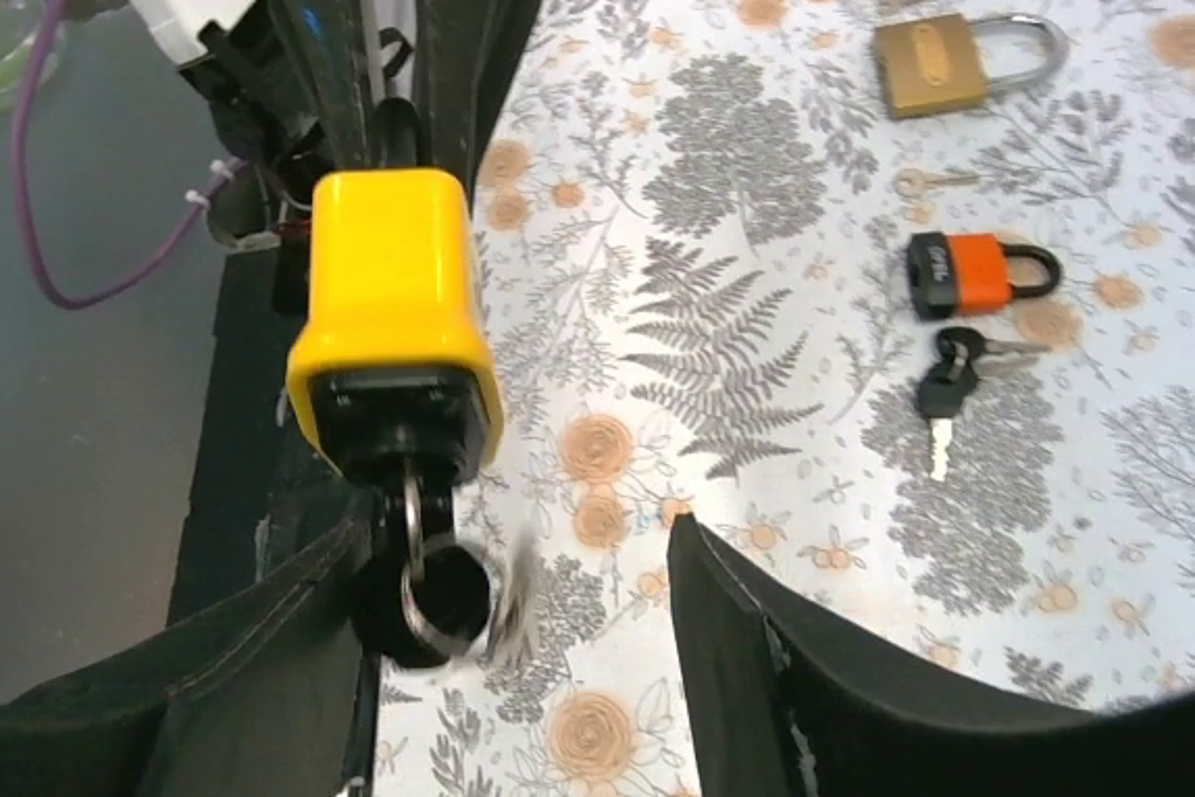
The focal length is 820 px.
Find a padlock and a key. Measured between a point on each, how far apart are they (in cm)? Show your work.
Padlock: at (929, 61), depth ~ 47.3 cm
Key: at (914, 182), depth ~ 46.2 cm
Difference across the image ~ 7.6 cm
Depth difference = 47.3 - 46.2 = 1.1 cm
Straight-line distance = sqrt(difference across the image**2 + depth difference**2) = sqrt(7.6**2 + 1.1**2) = 7.7 cm
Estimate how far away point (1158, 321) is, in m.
0.401
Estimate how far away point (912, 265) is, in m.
0.425
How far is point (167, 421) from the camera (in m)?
0.517
